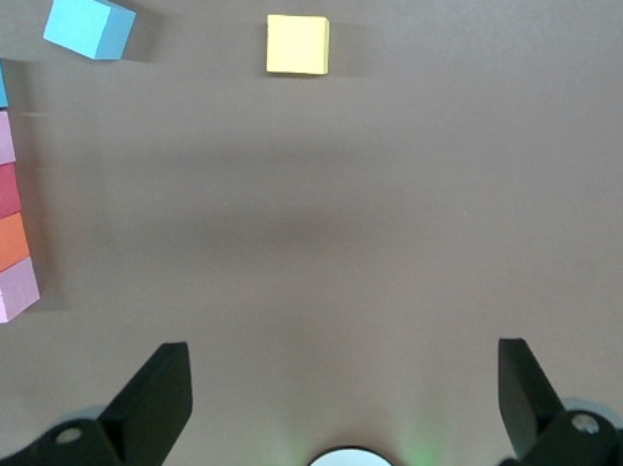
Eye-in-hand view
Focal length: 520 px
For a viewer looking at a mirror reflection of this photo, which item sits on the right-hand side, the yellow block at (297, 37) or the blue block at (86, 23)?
the blue block
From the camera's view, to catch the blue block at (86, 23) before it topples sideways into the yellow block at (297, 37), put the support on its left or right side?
right
